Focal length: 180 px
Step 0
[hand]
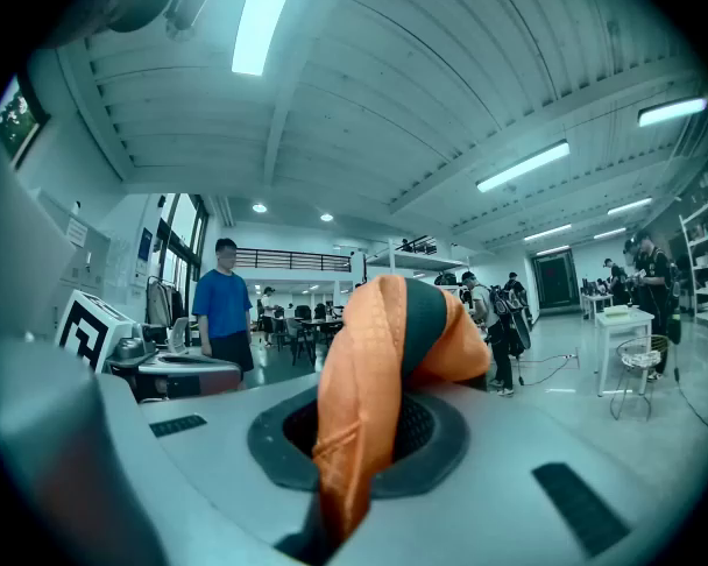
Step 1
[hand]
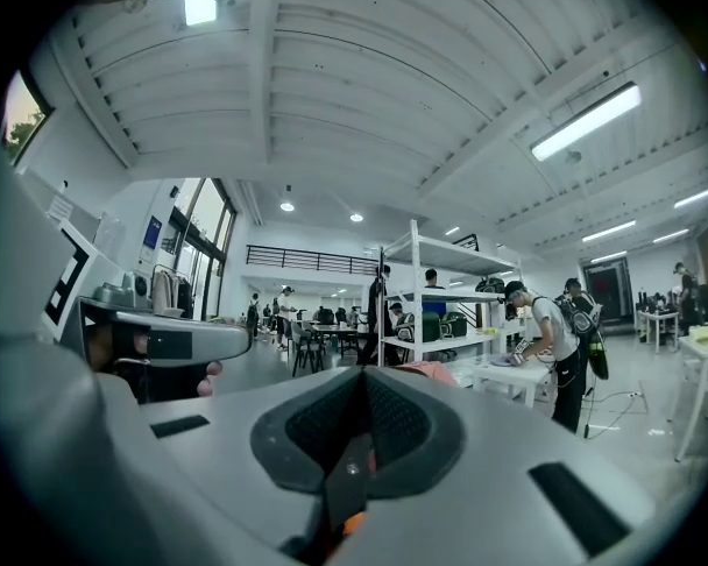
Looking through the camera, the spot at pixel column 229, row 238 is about 5.7 m away.
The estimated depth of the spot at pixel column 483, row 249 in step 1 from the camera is 2.5 m.
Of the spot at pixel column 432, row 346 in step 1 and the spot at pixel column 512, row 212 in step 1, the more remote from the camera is the spot at pixel column 512, row 212 in step 1.
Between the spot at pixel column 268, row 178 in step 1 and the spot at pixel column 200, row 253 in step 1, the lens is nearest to the spot at pixel column 268, row 178 in step 1.
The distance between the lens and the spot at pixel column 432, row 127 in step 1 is 1.2 m.
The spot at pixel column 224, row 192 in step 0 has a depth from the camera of 1.7 m.
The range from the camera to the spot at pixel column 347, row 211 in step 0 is 2.5 m.
